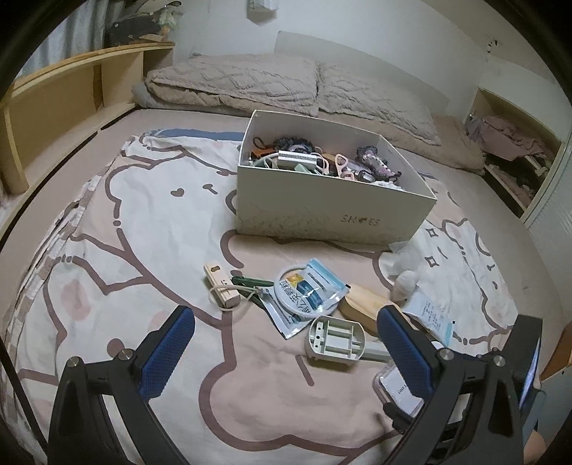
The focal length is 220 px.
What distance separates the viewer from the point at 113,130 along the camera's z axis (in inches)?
22.85

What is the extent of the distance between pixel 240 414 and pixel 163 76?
3.644 ft

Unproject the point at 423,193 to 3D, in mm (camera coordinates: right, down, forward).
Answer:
(256, -92, 333)

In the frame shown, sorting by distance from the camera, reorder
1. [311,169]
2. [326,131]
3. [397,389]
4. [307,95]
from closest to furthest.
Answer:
[397,389] → [311,169] → [326,131] → [307,95]

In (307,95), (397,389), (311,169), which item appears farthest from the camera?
(307,95)

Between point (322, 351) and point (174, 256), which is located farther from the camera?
point (174, 256)

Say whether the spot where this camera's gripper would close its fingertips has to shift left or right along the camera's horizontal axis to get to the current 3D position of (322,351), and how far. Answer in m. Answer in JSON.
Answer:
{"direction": "right", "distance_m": 0.044}

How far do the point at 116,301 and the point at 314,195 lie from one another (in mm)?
297

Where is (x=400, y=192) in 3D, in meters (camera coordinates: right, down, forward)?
(0.174, -0.076, 0.284)

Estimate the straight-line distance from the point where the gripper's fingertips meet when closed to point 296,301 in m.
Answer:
0.14

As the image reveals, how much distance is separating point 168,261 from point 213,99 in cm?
75.7

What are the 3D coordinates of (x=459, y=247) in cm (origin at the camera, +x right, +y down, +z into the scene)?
(42.4, 0.9, 40.0)

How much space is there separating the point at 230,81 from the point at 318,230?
31.37 inches

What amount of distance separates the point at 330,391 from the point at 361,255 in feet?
0.70

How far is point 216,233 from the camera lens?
1.038 feet

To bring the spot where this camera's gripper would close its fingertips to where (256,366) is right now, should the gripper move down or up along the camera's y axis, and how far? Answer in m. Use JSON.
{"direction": "down", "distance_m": 0.093}

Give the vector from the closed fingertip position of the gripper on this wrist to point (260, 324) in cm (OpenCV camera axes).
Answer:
(-2.5, 5.7, 10.6)

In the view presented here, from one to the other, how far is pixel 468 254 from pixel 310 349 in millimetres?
454

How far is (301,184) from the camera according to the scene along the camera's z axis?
27.3cm

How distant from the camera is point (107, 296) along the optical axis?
0.22 meters

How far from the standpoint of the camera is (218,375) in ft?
0.62

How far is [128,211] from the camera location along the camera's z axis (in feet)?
1.02

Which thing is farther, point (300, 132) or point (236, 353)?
point (300, 132)

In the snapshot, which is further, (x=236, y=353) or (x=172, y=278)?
(x=172, y=278)

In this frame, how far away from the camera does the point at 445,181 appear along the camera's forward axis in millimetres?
633

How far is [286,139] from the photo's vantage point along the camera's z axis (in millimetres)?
476

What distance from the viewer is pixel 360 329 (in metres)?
0.23
